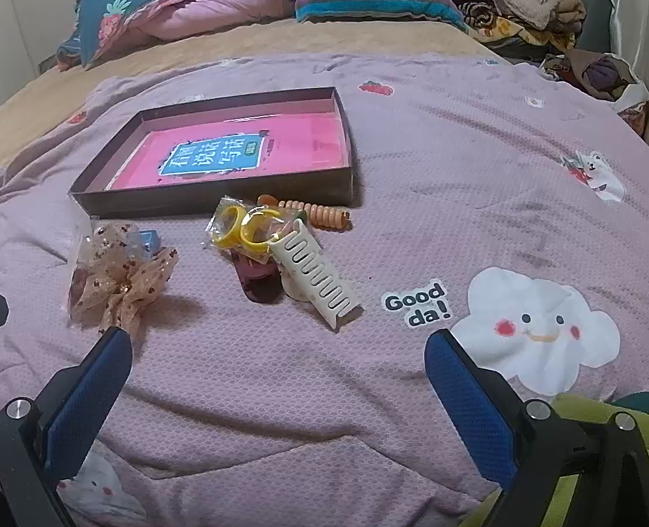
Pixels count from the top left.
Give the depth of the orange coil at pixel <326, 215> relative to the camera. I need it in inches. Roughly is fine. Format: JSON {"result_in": 12}
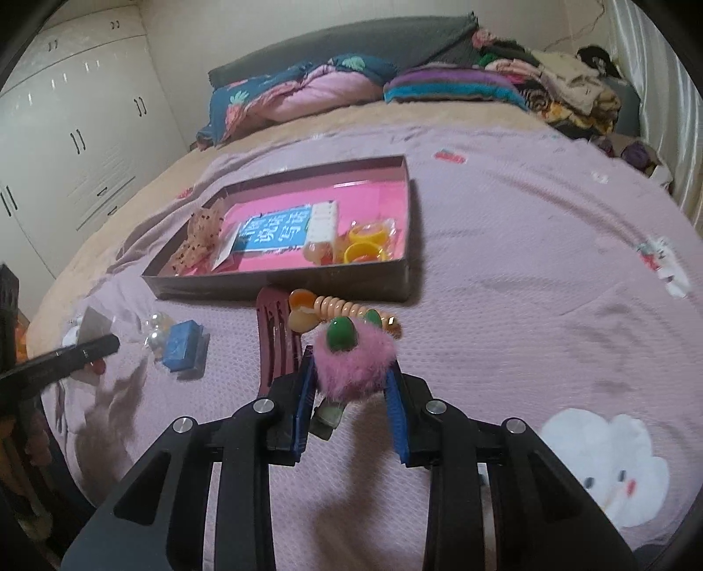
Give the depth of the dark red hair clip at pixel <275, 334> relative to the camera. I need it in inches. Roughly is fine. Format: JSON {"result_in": 8}
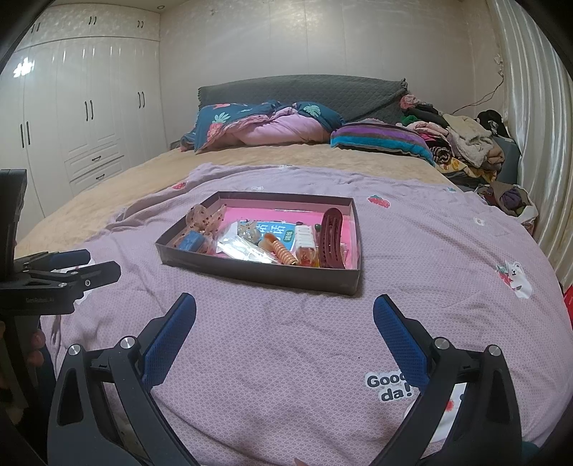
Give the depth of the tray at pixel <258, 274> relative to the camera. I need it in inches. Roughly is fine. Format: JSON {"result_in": 11}
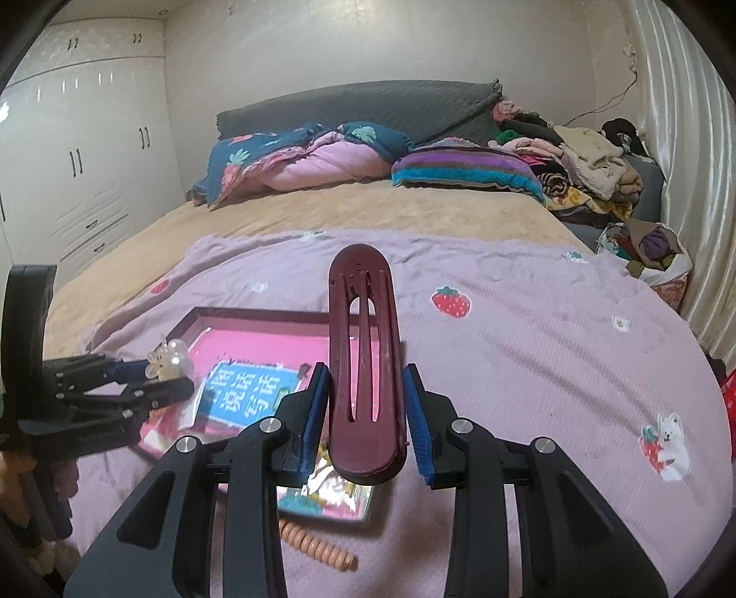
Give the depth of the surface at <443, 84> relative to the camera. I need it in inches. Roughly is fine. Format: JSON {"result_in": 59}
